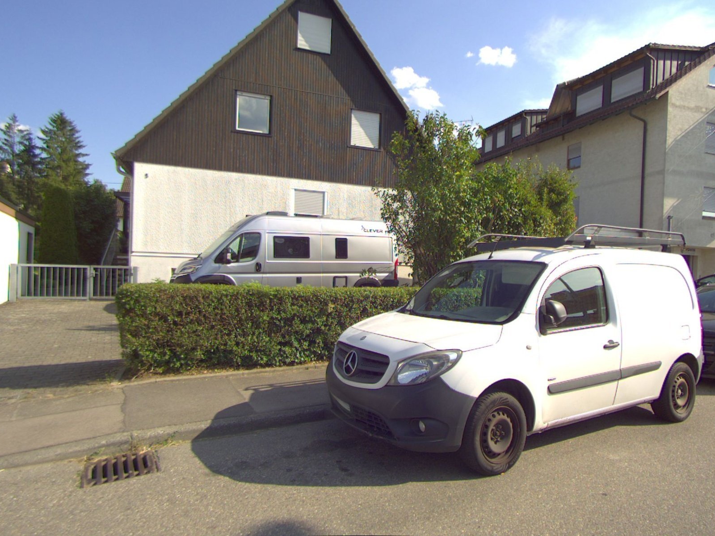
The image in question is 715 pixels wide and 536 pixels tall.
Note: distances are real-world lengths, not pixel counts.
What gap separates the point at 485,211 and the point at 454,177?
0.93 m

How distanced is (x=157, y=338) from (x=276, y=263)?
5744mm

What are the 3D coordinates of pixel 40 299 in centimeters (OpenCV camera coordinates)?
(-854, 83, 1200)

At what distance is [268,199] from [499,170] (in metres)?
7.75

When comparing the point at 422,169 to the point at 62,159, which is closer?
the point at 422,169

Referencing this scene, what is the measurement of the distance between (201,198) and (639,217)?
18314 millimetres

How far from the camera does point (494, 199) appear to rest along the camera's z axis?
930 centimetres

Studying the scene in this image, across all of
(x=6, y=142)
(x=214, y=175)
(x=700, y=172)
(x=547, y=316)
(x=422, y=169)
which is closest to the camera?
(x=547, y=316)

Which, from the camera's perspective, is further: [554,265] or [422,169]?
[422,169]

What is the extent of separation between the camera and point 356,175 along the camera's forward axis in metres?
15.1

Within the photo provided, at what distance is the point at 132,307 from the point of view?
198 inches

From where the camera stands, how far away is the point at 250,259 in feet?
35.0

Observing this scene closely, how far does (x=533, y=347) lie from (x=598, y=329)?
2.93 ft

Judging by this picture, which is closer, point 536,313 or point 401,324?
point 536,313

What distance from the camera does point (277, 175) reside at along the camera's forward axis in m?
14.1

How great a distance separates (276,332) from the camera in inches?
232

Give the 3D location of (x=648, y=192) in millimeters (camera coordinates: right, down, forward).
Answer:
(12769, -3191, 19126)

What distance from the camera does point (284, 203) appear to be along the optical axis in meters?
14.2

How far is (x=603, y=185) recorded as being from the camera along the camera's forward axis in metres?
21.3

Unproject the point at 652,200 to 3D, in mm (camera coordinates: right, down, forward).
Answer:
(12798, -2816, 18910)

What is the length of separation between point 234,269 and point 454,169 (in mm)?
5592

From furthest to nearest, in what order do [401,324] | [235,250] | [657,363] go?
[235,250] > [657,363] > [401,324]

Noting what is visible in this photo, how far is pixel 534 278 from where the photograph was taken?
3.65 meters
